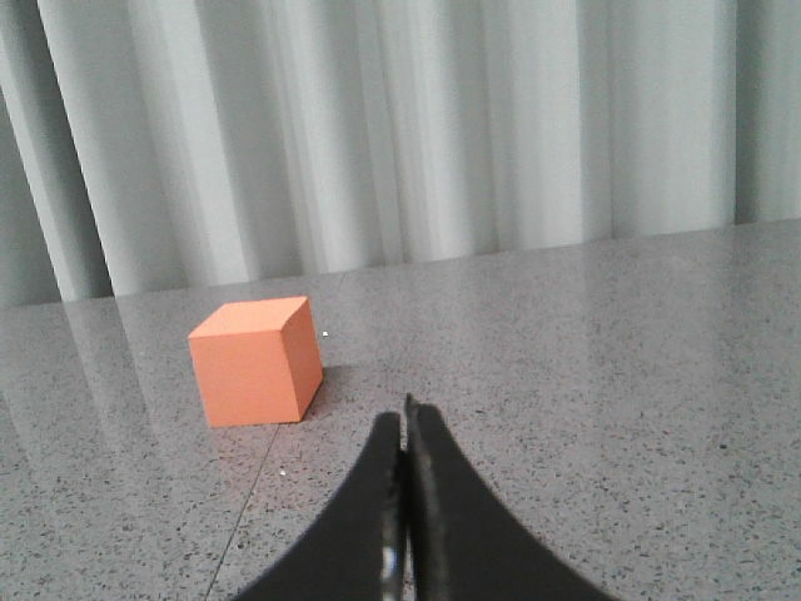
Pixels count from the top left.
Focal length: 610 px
Forward gap along the approach axis between gripper tips and the orange cube at (254, 351)? Give it in mm.
The remaining forward travel before the fingers are even with the orange cube at (254, 351) is 237 mm.
Gripper needs to go left or right to reach the orange cube at (254, 351)?
To line up with the orange cube at (254, 351), the gripper must shift left.
